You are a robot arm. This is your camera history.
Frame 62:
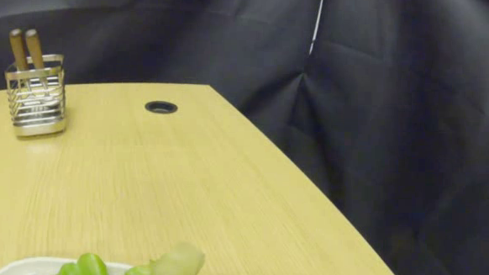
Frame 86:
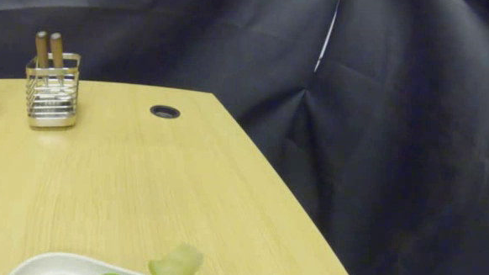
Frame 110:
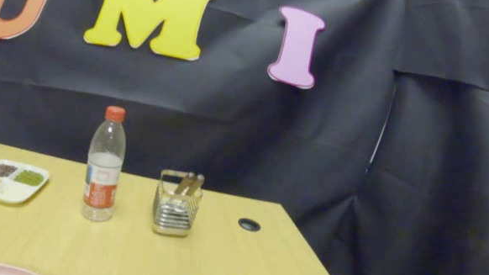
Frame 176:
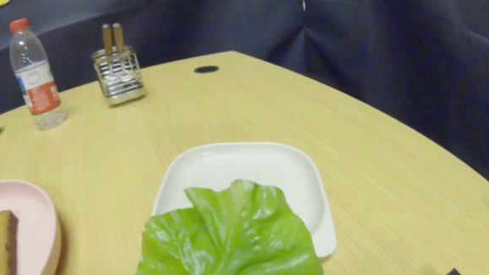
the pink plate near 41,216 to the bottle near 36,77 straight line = 299 millimetres
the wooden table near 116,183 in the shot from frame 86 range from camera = 274 millimetres
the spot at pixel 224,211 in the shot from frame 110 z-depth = 626 millimetres
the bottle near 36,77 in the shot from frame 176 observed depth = 341 millimetres
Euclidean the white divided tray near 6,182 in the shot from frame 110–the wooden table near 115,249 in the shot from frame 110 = 311 millimetres
